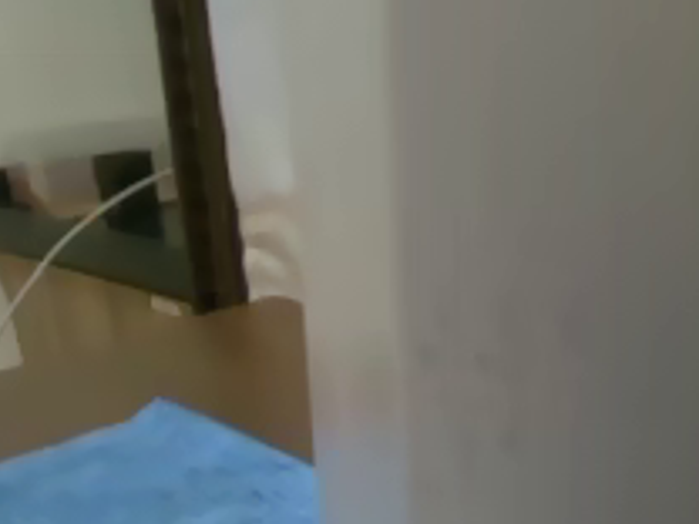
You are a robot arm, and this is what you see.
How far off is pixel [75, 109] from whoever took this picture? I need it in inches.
70.3 in
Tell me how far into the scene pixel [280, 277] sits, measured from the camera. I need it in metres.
0.960 m
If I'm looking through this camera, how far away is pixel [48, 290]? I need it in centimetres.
152.3 cm
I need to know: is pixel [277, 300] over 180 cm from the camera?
nope
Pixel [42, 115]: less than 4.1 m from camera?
yep
